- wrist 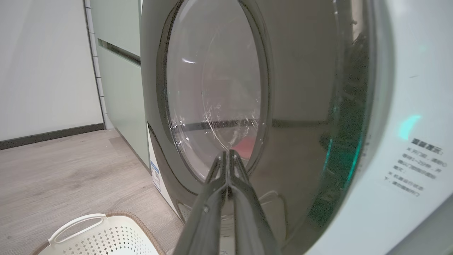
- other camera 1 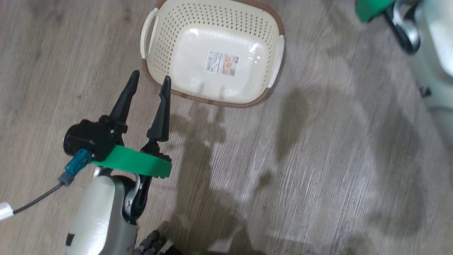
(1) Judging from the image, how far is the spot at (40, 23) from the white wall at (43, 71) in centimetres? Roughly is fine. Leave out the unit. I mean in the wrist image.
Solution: 21
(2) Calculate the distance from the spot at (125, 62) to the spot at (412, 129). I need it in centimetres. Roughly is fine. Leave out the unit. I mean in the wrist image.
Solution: 72
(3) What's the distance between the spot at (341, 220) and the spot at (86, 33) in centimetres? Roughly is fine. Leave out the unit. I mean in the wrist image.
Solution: 116
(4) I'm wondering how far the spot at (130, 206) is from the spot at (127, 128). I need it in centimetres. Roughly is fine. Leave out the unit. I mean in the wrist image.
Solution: 33
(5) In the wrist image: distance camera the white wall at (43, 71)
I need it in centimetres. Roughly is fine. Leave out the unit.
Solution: 78
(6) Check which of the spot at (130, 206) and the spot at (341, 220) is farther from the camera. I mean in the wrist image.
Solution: spot at (130, 206)
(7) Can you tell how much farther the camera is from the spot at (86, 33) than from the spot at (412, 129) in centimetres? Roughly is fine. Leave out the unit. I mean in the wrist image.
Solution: 67
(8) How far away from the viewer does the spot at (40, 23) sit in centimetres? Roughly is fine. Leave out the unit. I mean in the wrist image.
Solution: 69
